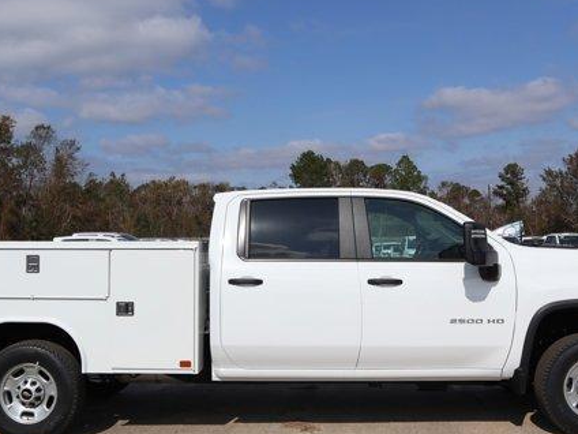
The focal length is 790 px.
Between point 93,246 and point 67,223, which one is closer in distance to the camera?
point 93,246

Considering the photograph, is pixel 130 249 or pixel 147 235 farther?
pixel 147 235

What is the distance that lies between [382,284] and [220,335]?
53.3 inches

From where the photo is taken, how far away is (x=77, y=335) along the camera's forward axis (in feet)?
20.8

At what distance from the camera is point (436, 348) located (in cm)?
629

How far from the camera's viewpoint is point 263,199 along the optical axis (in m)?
6.60

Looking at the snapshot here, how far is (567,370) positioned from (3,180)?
44409 millimetres

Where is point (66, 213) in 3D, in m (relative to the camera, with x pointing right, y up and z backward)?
(-13.16, 0.20, -46.62)

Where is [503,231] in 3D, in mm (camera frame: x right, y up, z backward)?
(1930, -129, -7091)

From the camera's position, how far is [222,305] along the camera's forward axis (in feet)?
20.7

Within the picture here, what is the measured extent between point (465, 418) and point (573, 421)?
41.0 inches

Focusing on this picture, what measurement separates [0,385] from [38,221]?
41.6m

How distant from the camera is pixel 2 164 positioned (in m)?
47.9

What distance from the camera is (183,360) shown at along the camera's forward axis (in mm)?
6288

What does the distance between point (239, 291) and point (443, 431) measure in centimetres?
209

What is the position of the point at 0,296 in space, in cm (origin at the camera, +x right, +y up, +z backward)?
(-232, -64, -635)

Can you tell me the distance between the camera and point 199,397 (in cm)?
809

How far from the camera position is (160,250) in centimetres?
630

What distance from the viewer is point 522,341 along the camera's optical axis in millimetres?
6306

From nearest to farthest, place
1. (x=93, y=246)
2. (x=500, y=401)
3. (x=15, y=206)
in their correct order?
(x=93, y=246) → (x=500, y=401) → (x=15, y=206)

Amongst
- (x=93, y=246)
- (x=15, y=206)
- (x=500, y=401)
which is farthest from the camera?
(x=15, y=206)

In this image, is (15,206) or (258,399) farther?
(15,206)

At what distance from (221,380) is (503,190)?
64.0 metres
